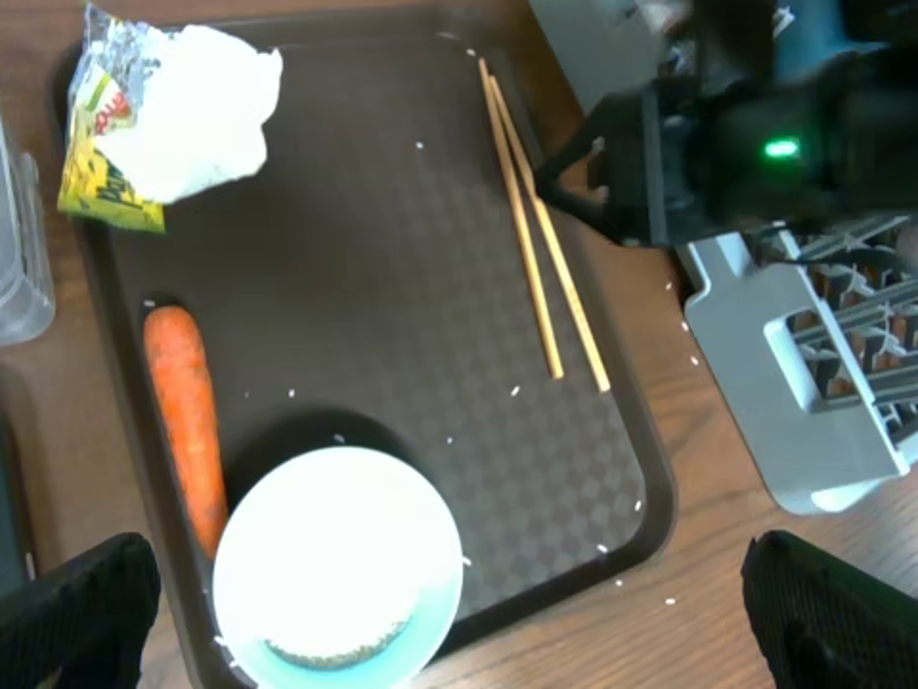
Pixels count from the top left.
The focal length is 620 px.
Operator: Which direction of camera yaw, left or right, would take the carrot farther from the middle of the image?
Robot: right
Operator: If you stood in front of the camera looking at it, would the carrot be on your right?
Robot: yes
